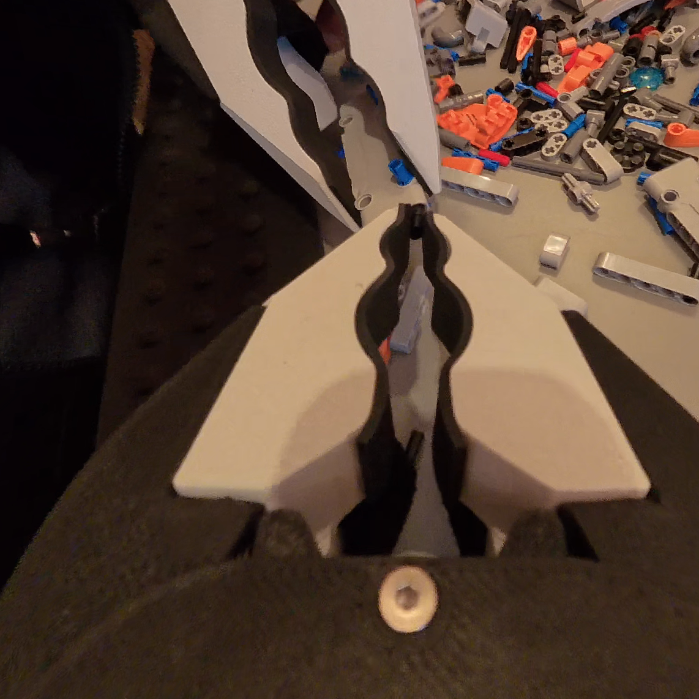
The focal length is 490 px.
[request] Estimate how far from the lens the spot at <377, 45> is.
[reply] 14 centimetres
[request] Compute the depth of the spot at <205, 367> in camera coordinates.
[reply] 9 centimetres
[request] Which one is closer to the lens, the spot at <106, 37> or the spot at <293, 362>, in this image?
[reply] the spot at <293, 362>
[request] Report the point-to-point distance between the spot at <205, 367> and the spot at <377, 45>.
[reply] 11 centimetres
[request] How far from the camera would you say the spot at <451, 29> is?
[reply] 27 centimetres
[request] Camera distance of the spot at <274, 307>?
[reply] 10 centimetres
